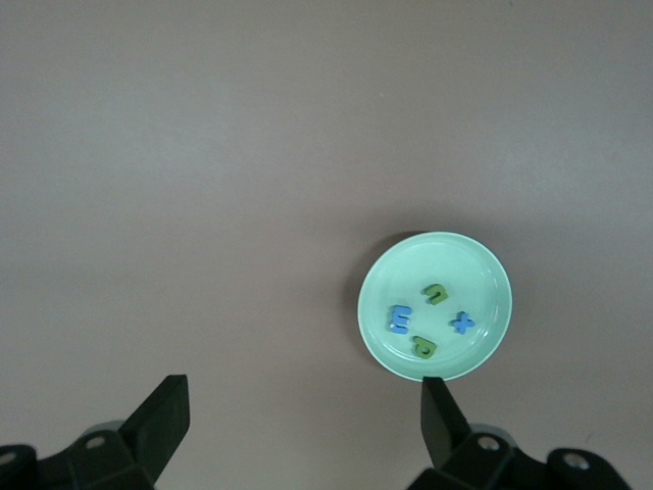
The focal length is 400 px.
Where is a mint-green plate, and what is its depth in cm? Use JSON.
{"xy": [452, 260], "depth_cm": 51.7}
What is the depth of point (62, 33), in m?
0.459
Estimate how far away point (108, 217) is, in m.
0.496
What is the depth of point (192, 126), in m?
0.483
